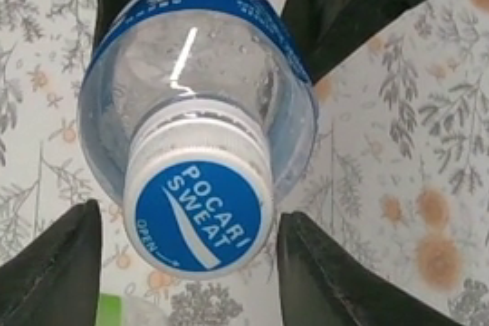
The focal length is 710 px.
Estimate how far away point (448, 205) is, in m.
0.557
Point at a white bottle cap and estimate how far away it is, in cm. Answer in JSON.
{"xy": [200, 183], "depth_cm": 13.5}
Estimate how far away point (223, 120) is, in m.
0.145
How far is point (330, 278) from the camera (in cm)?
10.3
